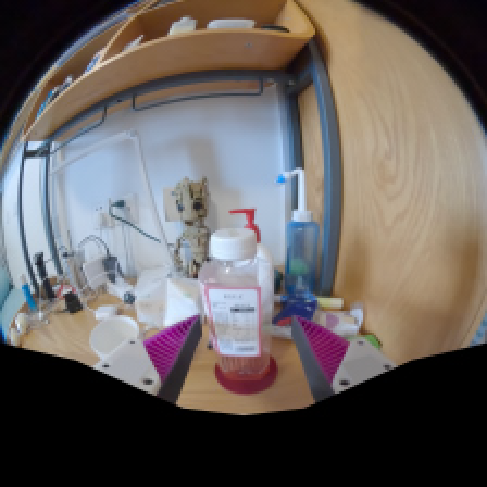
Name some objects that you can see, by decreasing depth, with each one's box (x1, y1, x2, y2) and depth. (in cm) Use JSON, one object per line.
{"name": "black power adapter", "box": [102, 257, 124, 283], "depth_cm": 38.6}
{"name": "blue plastic squeeze bottle", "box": [276, 167, 320, 298], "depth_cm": 32.9}
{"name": "wooden robot figurine", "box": [174, 178, 209, 278], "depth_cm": 31.4}
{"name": "white plastic bag", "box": [133, 267, 170, 328], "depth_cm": 30.9}
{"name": "red round coaster", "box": [215, 357, 278, 394], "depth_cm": 18.8}
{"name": "white bowl", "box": [89, 315, 139, 359], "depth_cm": 16.9}
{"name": "clear plastic bottle", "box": [198, 228, 274, 380], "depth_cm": 14.8}

